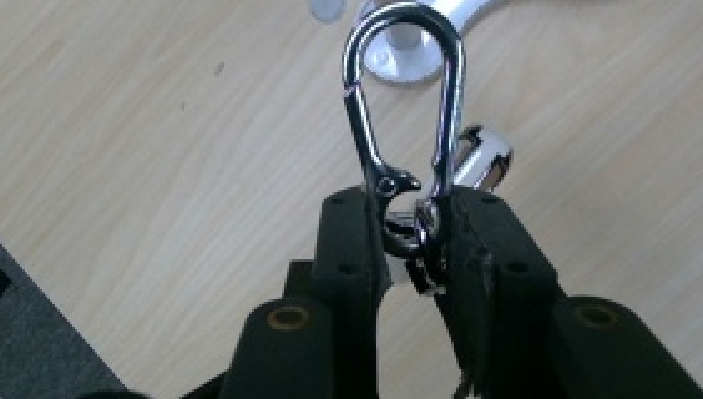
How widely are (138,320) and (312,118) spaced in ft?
0.561

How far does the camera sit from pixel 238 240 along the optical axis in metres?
0.339

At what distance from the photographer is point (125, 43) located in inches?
13.70

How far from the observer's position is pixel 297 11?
1.081ft

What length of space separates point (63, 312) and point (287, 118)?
0.642 feet

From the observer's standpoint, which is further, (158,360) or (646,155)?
(158,360)

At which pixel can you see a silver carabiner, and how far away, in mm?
(405, 98), 320 mm

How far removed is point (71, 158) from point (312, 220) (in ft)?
0.543

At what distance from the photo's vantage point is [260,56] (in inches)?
13.15

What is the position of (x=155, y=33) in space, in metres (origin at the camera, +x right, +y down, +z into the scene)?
(-0.124, -0.105, 0.345)

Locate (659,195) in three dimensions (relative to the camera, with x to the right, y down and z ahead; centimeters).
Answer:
(17.4, -0.2, 29.9)

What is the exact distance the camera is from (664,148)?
0.297 m

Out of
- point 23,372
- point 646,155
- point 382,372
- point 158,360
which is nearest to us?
point 646,155

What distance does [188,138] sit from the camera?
343mm

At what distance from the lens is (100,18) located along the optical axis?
350 millimetres

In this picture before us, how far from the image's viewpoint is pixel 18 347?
106.0 cm

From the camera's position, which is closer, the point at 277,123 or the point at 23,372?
the point at 277,123

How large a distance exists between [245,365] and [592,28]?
1.001ft
